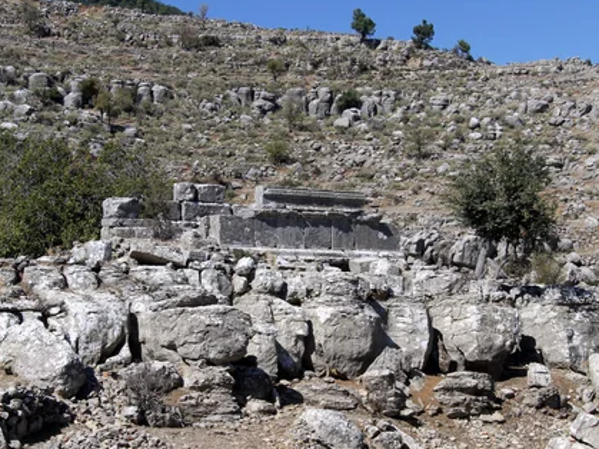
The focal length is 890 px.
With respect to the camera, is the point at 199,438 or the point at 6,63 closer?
the point at 199,438

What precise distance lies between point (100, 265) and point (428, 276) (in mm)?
5626

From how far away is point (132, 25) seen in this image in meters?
61.3

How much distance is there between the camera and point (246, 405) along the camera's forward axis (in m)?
11.1

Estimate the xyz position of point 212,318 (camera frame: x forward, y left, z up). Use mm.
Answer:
(11621, 1135, -1218)

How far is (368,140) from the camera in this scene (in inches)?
1593

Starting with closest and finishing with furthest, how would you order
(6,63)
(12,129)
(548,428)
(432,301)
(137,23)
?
(548,428) < (432,301) < (12,129) < (6,63) < (137,23)

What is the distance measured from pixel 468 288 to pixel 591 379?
259 centimetres

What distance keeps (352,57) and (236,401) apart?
46792 mm

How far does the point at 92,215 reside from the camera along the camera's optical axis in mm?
19542

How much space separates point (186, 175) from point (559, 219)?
13373 millimetres

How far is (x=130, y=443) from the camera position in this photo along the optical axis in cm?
914

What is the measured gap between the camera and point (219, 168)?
115 feet

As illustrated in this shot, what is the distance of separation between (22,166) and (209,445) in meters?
13.2

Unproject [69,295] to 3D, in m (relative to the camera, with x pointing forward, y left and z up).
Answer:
(12.41, 3.21, -0.99)

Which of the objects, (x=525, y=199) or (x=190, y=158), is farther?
(x=190, y=158)

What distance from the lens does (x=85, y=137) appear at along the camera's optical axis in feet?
117

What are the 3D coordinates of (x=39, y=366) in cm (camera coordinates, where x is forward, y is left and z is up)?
(1049, 307, -168)

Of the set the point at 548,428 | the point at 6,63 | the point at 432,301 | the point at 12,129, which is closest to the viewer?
the point at 548,428

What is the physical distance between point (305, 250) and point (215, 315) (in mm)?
6279

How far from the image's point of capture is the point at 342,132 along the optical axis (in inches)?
1668

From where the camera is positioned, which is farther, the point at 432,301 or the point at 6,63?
the point at 6,63

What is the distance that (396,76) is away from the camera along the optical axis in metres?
52.5
